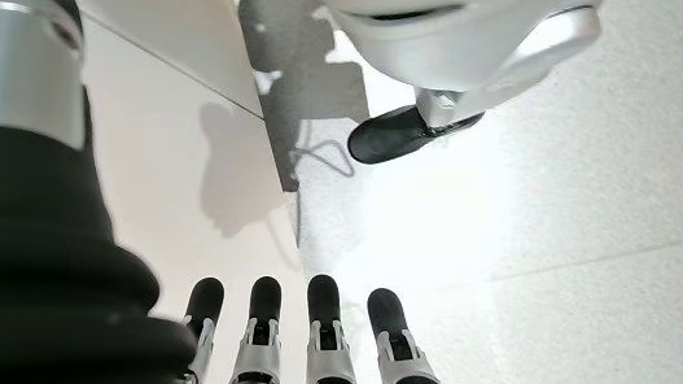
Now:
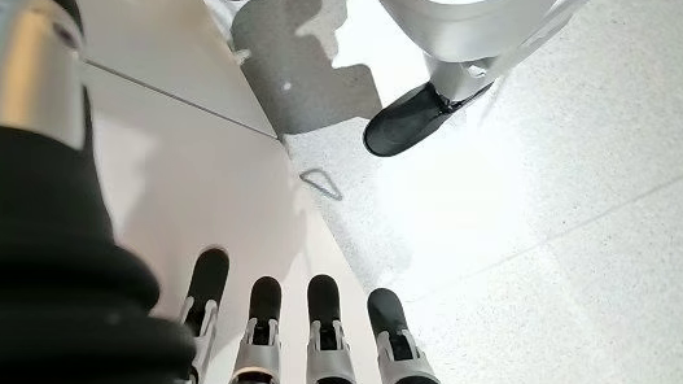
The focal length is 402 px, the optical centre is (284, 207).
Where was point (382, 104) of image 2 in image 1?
[370, 112]
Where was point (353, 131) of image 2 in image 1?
[339, 131]
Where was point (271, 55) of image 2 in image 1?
[281, 34]
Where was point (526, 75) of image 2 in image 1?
[514, 121]
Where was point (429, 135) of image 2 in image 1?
[410, 153]
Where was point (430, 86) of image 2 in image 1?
[416, 107]
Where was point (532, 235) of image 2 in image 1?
[478, 271]
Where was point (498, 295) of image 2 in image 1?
[432, 318]
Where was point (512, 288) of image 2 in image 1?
[446, 316]
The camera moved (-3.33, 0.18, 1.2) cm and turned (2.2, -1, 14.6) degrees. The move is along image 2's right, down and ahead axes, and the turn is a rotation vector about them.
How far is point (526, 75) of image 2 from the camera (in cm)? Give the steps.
Match in image 1: (514, 121)
Lens distortion: too large to triangulate
Depth: about 51.6 cm
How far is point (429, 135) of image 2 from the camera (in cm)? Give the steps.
Match in image 1: (410, 153)
Lens distortion: small
Without the rotation = (410, 153) rotated by (-2.2, 1, -14.6) degrees = (401, 137)
Parallax in x = 401 - 429 = -28 px
Pixels from centre = 401 - 284 = 117 px
Depth = (focal length * move right - pixels from centre * move ahead) / parallax = (402 * (-3.33) - 117 * 1.2) / (-28) = (-1338.66 - 140.4) / (-28) = -1479.06 / (-28) = 52.8 cm
